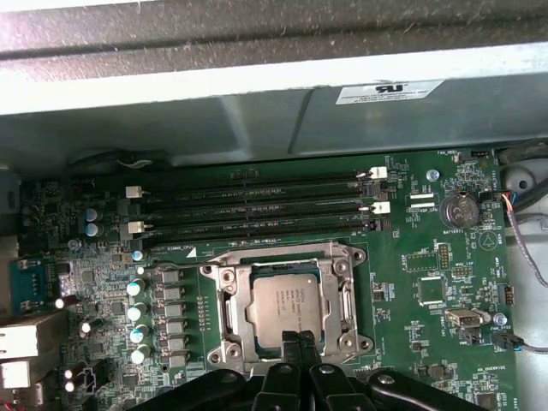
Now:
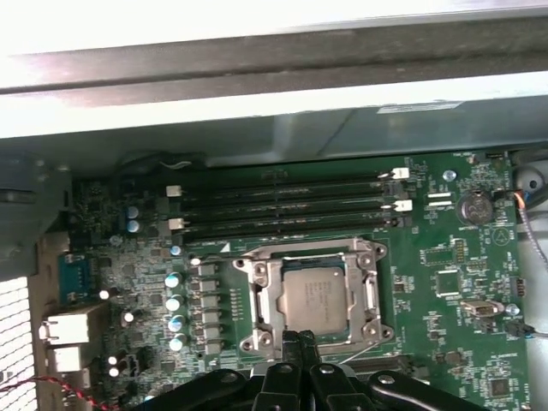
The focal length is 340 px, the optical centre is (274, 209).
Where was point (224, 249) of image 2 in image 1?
[190, 254]
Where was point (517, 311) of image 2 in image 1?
[505, 321]
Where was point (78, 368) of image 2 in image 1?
[27, 384]
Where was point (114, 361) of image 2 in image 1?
[70, 375]
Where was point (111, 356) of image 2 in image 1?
[68, 369]
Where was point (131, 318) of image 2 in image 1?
[88, 329]
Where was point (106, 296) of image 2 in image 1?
[61, 305]
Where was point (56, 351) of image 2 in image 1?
[2, 366]
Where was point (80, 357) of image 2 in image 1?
[28, 372]
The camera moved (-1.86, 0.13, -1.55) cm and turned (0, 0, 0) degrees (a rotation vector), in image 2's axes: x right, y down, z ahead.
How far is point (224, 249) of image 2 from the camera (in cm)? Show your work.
Same point in image 1: (190, 254)
Lens distortion: small
Without the rotation = (190, 254) rotated by (0, 0, 0) degrees = (190, 254)
Parallax in x = 190 − 224 = -34 px
Pixels from centre = 190 − 274 = -84 px
Depth = (focal length × move right − pixels from centre × move ahead) ÷ parallax = (340 × (-1.86) − (-84) × (-1.55)) ÷ (-34) = (-632.4 − 130.2) ÷ (-34) = -762.6 ÷ (-34) = 22.4 cm
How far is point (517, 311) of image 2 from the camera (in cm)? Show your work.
Same point in image 1: (505, 321)
Lens distortion: small
Without the rotation = (505, 321) rotated by (0, 0, 0) degrees = (505, 321)
Parallax in x = 505 − 517 = -12 px
Pixels from centre = 505 − 274 = 231 px
Depth = (focal length × move right − pixels from centre × move ahead) ÷ parallax = (340 × (-1.86) − 231 × (-1.55)) ÷ (-12) = (-632.4 − (-358.05)) ÷ (-12) = -274.35 ÷ (-12) = 22.9 cm
